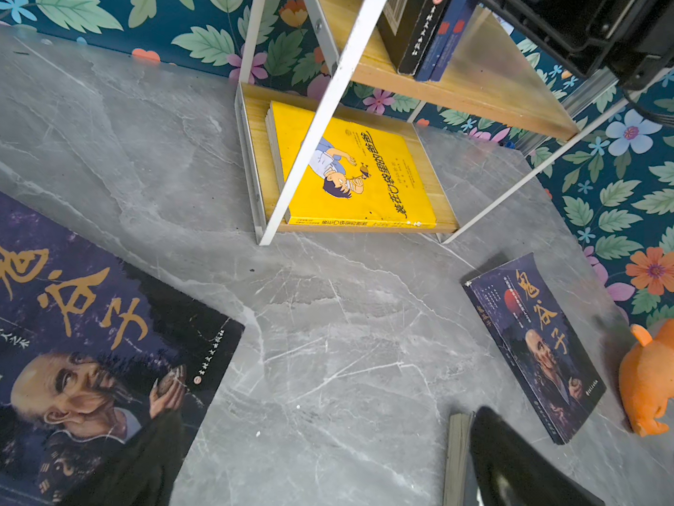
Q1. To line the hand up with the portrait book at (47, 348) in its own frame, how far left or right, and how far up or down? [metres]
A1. 0.188 m to the left, then 0.068 m down

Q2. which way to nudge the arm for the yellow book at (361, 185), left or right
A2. Right

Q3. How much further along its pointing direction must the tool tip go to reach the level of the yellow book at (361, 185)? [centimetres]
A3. Approx. 31.4 cm

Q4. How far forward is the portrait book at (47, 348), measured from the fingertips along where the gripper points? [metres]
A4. Approx. 0.104 m

